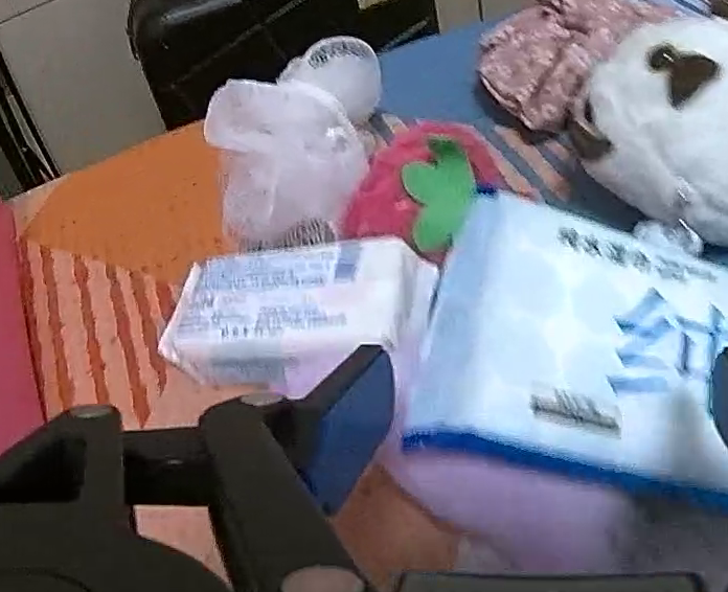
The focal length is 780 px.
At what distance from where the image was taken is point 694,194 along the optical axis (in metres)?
0.227

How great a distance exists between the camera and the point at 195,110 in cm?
85.1

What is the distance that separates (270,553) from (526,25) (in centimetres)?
28.7

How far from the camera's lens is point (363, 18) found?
0.829 metres

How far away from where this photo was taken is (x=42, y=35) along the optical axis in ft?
3.060

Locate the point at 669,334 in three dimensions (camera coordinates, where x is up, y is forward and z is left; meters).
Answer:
(-0.011, 0.192, -0.079)

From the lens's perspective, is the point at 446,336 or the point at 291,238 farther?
the point at 291,238

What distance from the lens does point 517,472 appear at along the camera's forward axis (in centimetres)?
18.5

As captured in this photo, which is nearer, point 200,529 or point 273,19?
point 200,529

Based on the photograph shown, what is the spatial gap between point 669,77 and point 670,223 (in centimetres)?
4.9

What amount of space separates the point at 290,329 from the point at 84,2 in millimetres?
853

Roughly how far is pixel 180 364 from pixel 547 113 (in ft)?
0.552

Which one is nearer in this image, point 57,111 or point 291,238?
point 291,238

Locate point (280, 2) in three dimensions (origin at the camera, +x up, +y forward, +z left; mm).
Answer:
(307, 793, 98)

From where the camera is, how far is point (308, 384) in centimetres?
24.3

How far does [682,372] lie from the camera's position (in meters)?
0.185

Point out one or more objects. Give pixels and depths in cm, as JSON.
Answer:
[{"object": "glossy rectangular wipes pack", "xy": [622, 345], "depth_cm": 18.7}]

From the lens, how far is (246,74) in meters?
0.837
